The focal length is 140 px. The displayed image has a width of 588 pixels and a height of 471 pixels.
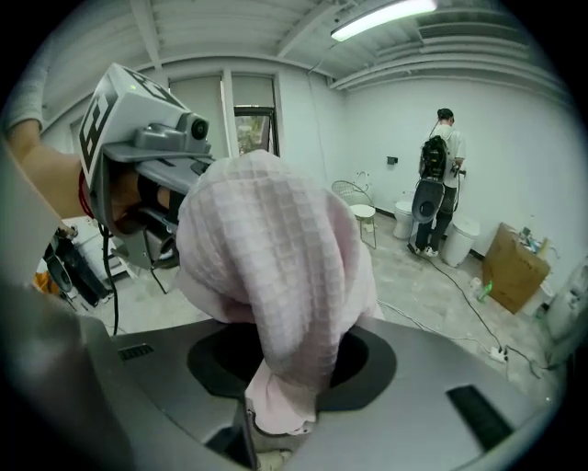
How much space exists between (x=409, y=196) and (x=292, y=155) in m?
2.029

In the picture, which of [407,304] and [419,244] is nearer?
[407,304]

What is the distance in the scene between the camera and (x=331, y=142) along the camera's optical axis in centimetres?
237.4

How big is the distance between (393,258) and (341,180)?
2.056 metres

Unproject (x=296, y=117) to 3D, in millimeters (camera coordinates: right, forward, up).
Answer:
(100, 1898, 2072)

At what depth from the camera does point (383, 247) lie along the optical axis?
5.062 feet

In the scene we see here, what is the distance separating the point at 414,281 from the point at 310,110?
2.952 meters

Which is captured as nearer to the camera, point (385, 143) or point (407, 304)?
point (407, 304)

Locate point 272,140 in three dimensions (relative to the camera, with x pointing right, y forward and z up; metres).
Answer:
(-0.325, 2.190, 1.804)

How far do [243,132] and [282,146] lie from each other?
70.1 centimetres

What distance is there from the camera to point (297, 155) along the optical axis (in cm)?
223.3

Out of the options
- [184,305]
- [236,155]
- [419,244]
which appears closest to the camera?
[184,305]

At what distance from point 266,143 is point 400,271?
9.083 ft

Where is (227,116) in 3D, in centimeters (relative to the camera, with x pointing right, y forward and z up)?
(-90.2, 149.9, 177.2)

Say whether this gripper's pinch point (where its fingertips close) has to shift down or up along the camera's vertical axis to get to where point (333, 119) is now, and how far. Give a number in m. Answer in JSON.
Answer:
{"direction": "up", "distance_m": 2.438}

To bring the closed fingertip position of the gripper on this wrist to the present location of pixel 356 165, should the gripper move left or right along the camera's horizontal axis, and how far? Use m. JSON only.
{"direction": "right", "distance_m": 1.404}

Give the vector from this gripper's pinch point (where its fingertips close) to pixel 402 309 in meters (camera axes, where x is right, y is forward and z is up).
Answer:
(0.890, 0.740, -0.493)

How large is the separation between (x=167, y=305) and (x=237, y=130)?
2615 mm

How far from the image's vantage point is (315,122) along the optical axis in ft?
6.803

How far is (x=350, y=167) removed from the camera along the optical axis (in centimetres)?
269.9

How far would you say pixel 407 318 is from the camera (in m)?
0.774

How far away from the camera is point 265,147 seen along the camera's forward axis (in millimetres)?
2224

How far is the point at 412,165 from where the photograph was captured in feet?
5.443

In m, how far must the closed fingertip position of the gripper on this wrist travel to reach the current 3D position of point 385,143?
3.004

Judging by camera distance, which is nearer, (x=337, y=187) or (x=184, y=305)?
(x=184, y=305)

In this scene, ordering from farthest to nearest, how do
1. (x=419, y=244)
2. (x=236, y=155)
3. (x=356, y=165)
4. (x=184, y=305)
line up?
(x=356, y=165) > (x=236, y=155) > (x=419, y=244) > (x=184, y=305)

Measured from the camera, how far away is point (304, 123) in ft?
6.583
